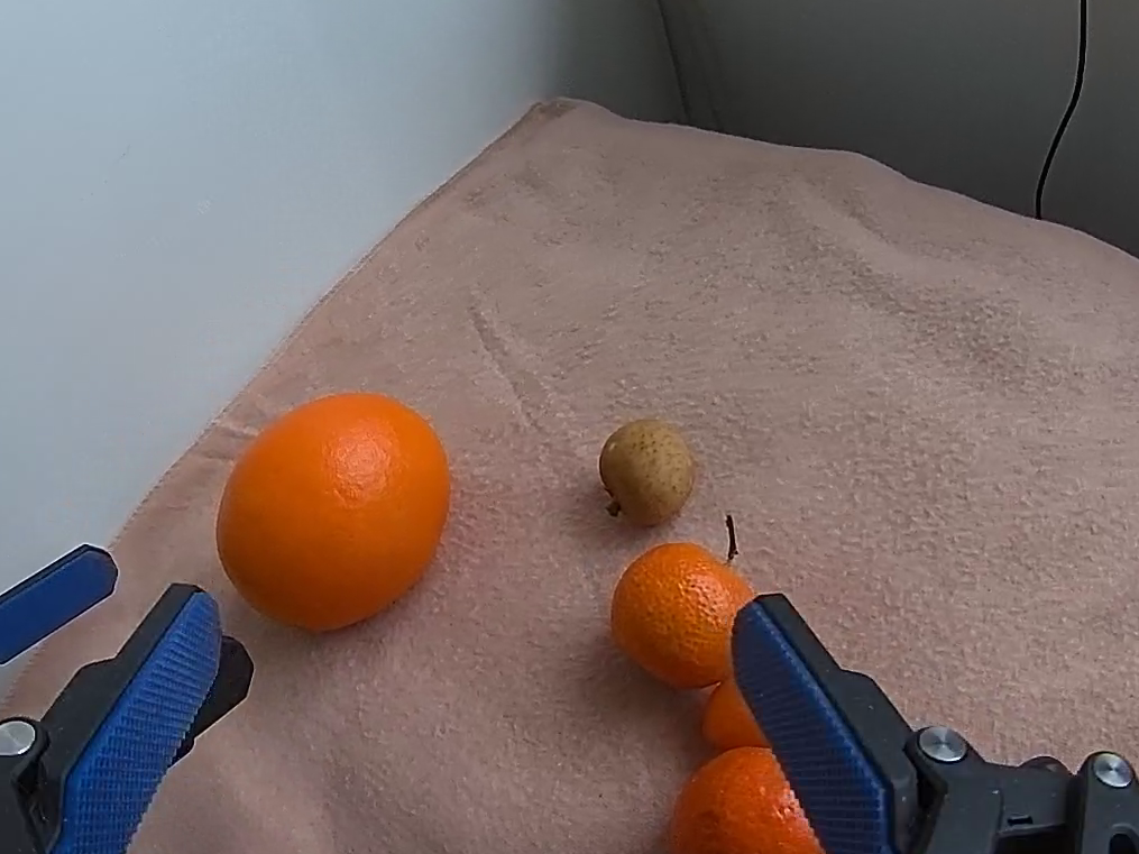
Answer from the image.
If the small brown fruit at (644, 466) stays put and the large orange at (332, 512) is nudged sideways toward it, is the large orange at (332, 512) nudged left or right?
(A) left
(B) right

B

Would the small brown fruit at (644, 466) take up more room on the table than the large orange at (332, 512)?
(A) no
(B) yes

A

If a gripper can open just wide enough to grasp the large orange at (332, 512), can it open wide enough to grasp the small brown fruit at (644, 466)?
(A) no
(B) yes

B

If you sort the large orange at (332, 512) and the small brown fruit at (644, 466) by x ascending, which is at index 0, the small brown fruit at (644, 466) or the large orange at (332, 512)?
(A) the small brown fruit
(B) the large orange

B

